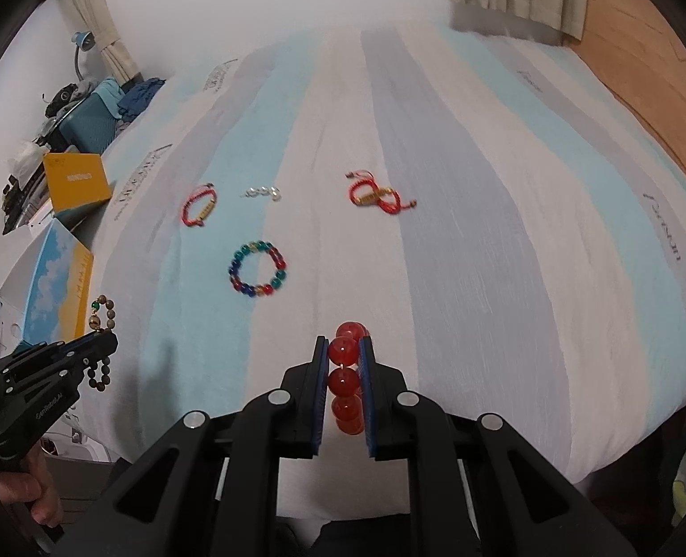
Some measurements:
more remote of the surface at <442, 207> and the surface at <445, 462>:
surface at <442, 207>
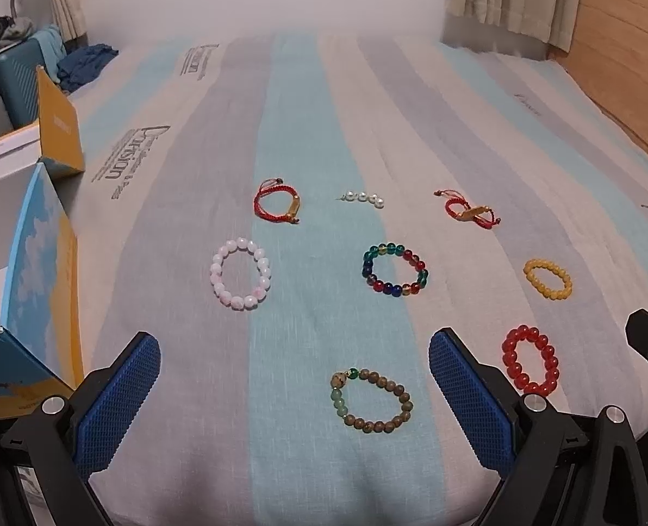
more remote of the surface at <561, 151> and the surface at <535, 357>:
surface at <561, 151>
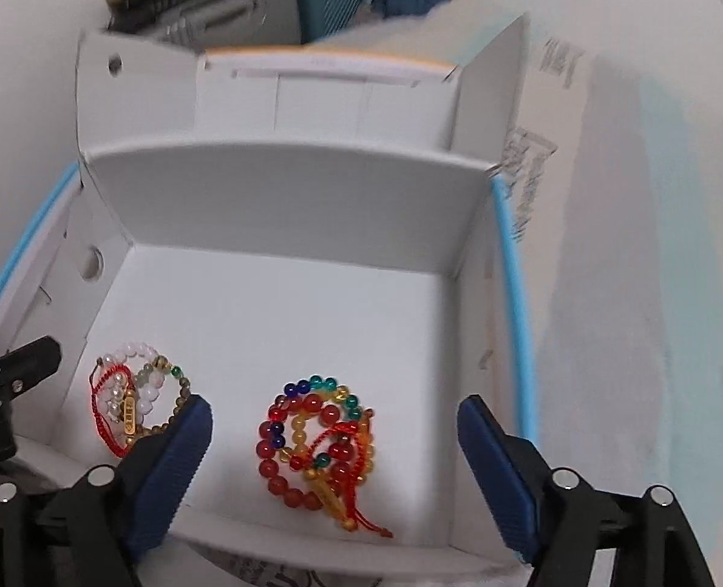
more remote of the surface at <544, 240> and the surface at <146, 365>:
surface at <544, 240>
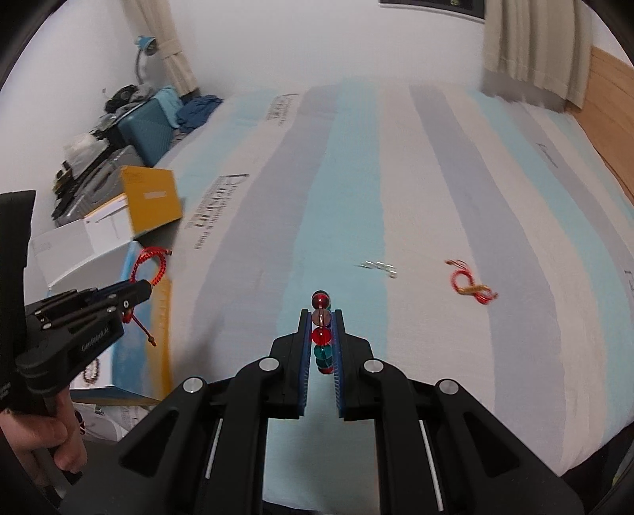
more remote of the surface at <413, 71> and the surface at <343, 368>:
surface at <413, 71>
